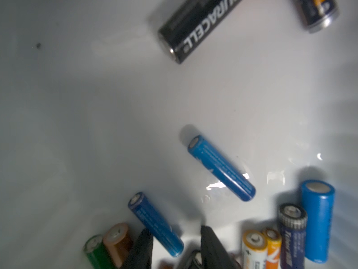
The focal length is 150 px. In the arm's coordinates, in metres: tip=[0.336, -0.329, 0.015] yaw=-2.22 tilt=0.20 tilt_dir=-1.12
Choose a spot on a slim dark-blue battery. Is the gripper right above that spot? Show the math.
Slim dark-blue battery: pixel (155, 224)
Going straight down, the gripper lands at: (177, 226)
Error right in the image ≈ -0.013 m
Error up in the image ≈ 0.010 m
Image right, in the arm's axes = (cos(yaw), sin(yaw)) = (cos(-2.22), sin(-2.22)) = (-0.605, -0.797)
Image up, in the arm's axes = (-sin(yaw), cos(yaw)) = (0.797, -0.605)
Move = error right * image right + error up * image up = -0.013 * (-0.605, -0.797) + 0.010 * (0.797, -0.605) = (0.016, 0.004) m
Target = tip + move = (0.336, -0.329) + (0.016, 0.004) = (0.352, -0.325) m
Length of the move = sqrt(0.016^2 + 0.004^2) = 0.016 m
Lined up (within 0.02 m)? 0.016 < 0.02, so yes
